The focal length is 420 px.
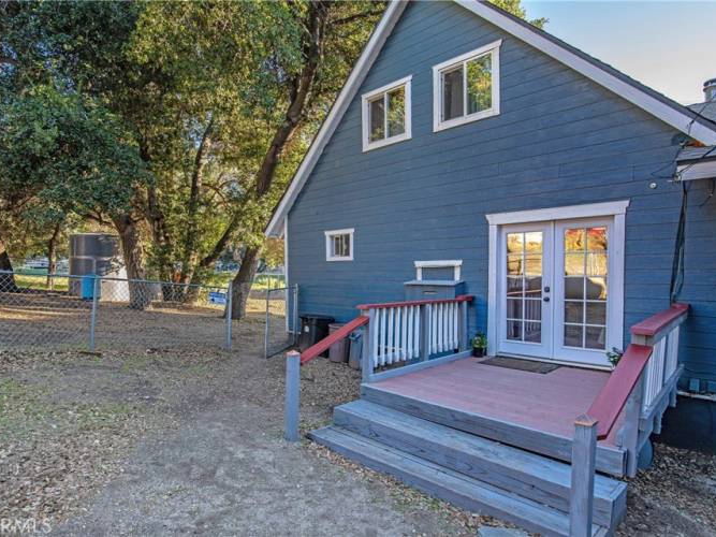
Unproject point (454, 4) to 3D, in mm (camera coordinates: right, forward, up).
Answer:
(1429, 6339, 3938)

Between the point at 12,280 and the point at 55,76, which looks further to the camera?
the point at 12,280

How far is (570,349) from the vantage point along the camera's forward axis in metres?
5.33

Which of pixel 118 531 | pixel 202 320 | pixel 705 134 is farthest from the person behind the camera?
pixel 202 320

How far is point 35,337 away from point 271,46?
291 inches

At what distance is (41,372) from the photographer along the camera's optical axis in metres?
5.23

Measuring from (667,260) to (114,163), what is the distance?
9929mm

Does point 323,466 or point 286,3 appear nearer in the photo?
point 323,466

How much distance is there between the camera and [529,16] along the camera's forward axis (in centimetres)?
1201

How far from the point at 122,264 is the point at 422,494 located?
15697mm

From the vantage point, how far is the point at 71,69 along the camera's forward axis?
8970 mm

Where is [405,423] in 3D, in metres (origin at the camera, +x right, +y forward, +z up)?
(0.42, 3.80, -1.40)

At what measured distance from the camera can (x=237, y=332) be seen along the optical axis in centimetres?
1016

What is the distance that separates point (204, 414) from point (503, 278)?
420cm

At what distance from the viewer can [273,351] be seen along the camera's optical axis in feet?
26.4

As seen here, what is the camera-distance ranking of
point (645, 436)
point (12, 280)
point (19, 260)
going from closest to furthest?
1. point (645, 436)
2. point (12, 280)
3. point (19, 260)

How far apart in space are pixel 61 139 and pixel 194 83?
2.95 meters

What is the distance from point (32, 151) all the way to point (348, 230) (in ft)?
20.3

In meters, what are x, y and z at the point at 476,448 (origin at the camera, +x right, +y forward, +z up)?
(0.91, 3.32, -1.40)

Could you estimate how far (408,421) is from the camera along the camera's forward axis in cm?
385

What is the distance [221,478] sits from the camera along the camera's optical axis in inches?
121

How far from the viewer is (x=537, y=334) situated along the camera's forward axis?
18.4 ft

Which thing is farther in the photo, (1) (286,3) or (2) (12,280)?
(2) (12,280)
